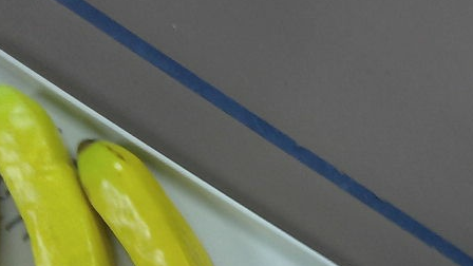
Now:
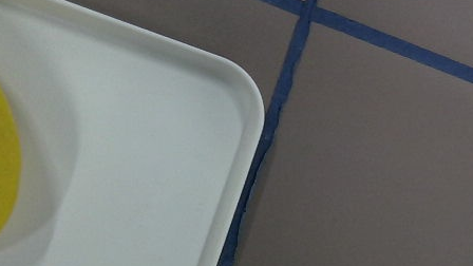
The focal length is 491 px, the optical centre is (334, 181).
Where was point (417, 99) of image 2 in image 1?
out of view
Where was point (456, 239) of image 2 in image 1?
out of view
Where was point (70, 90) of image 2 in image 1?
out of view
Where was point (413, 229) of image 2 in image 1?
out of view
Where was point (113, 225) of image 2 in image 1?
out of view
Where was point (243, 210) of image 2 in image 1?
out of view
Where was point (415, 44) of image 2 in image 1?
out of view
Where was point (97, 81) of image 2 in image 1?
out of view
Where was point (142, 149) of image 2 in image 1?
out of view
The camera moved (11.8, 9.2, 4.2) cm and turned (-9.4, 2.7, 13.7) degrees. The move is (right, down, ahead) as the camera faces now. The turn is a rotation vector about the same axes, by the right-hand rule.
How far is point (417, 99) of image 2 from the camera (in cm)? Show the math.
In image 1: out of view, so can't triangulate
Depth ≈ 32.3 cm
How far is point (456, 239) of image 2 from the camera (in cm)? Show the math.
In image 1: out of view, so can't triangulate
Depth ≈ 32.9 cm
